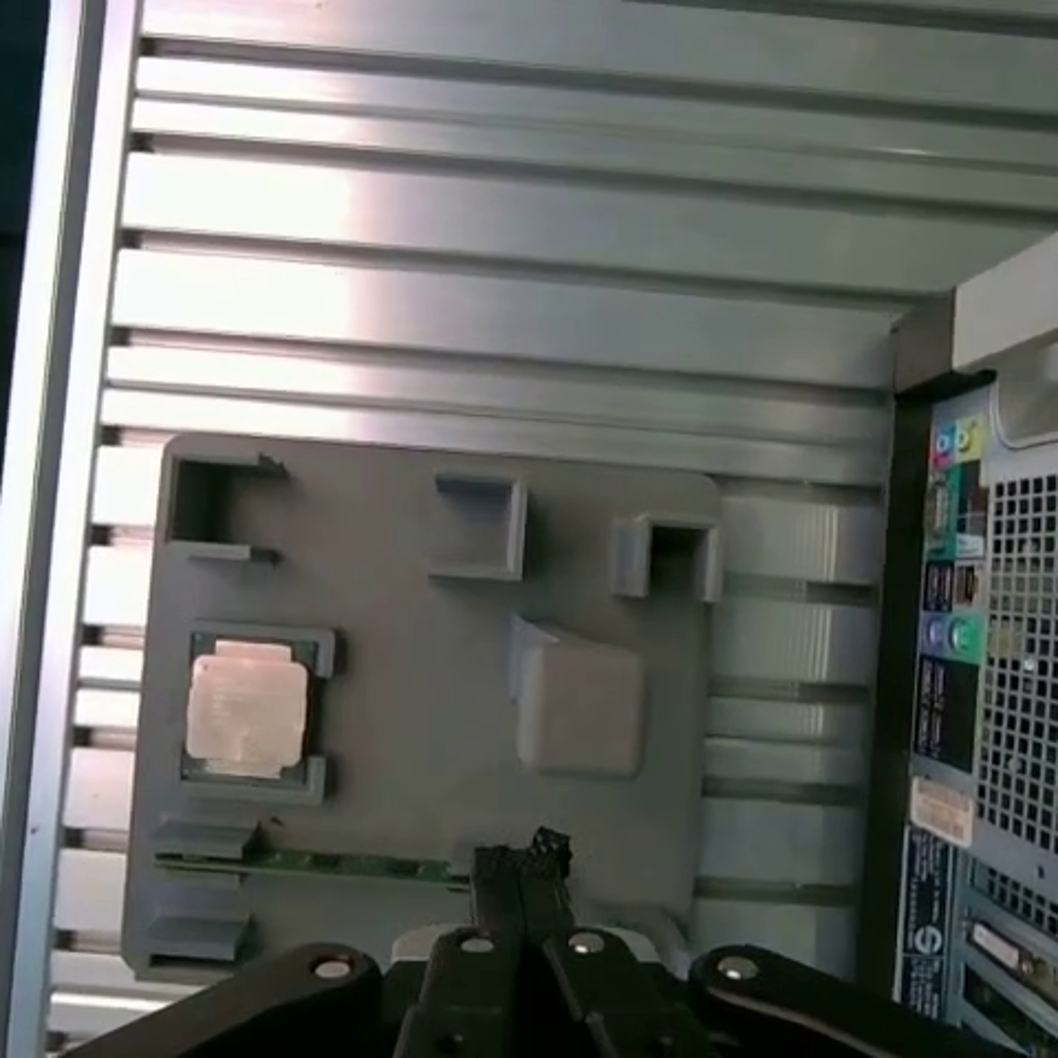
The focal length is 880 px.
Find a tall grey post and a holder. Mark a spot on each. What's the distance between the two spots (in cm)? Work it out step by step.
Tall grey post: pixel (578, 702), depth: about 19.6 cm
Holder: pixel (400, 640), depth: about 33.5 cm
Gap in the image plane: about 5.0 cm
Depth gap = 33.5 - 19.6 = 13.9 cm
Distance = sqrt(gap in the image plane^2 + depth gap^2) = sqrt(5.0^2 + 13.9^2) = 14.8 cm
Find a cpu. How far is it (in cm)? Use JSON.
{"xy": [247, 710], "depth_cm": 31.8}
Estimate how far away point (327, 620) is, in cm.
33.5
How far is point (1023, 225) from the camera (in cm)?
34.6
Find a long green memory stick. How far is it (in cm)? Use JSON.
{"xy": [355, 867], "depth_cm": 32.0}
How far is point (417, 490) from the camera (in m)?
0.337
